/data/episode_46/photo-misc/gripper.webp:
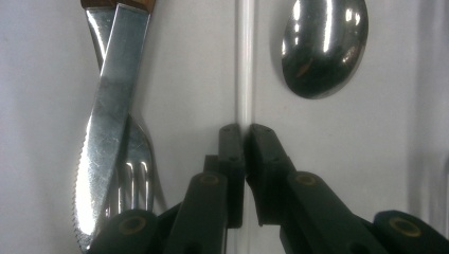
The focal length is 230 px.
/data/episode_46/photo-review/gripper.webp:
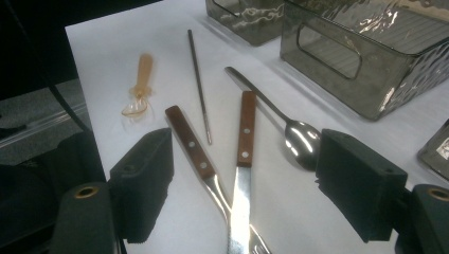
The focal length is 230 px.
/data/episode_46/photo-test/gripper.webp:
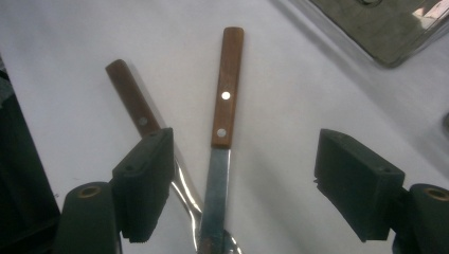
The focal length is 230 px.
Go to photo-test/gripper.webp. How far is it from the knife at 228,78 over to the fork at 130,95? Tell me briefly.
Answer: My estimate is 7.4 cm.
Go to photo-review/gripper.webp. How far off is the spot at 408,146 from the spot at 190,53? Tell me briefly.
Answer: It comes to 28.6 cm.
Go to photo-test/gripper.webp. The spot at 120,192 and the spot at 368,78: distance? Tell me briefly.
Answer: They're about 17.5 cm apart.
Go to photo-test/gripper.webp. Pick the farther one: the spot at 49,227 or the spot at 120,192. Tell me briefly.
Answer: The spot at 49,227, I'd say.
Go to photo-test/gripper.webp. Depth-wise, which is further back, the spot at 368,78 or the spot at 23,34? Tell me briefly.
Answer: The spot at 23,34, it's more distant.
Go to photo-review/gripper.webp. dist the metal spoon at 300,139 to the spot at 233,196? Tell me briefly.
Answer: Straight line: 8.2 cm.
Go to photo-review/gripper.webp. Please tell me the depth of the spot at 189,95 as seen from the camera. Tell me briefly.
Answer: Its depth is about 28.1 cm.
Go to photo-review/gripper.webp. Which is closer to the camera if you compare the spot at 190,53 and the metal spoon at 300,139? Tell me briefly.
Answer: The metal spoon at 300,139 is closer to the camera.
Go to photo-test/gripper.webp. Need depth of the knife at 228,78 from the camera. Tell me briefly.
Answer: 16.7 cm.
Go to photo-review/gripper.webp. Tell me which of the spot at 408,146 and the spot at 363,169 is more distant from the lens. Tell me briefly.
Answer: The spot at 408,146.
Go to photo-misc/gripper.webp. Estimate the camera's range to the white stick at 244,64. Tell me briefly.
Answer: 10.5 cm, roughly.
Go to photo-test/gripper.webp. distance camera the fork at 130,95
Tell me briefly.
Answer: Estimated at 17.3 cm.
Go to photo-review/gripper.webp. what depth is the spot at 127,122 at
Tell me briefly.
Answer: I'd estimate 25.9 cm.
